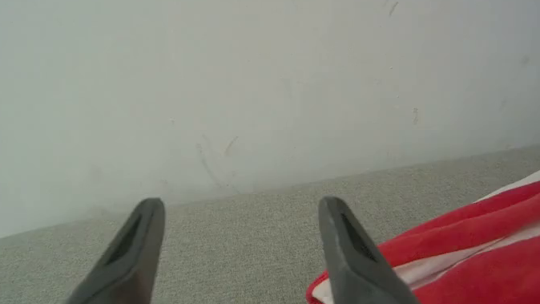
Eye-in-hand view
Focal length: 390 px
| viewer distance to pixel column 211, row 130 | 19.3 inches |
| pixel column 437, row 85 vs pixel column 388, row 229 nearer | pixel column 388, row 229 |
| far object pixel column 507, row 276 vs pixel column 1, row 221 | pixel column 1, row 221 |
| pixel column 231, row 205 depth (from camera) | 14.1 inches |
| pixel column 78, row 246 depth (from camera) | 14.1 inches |
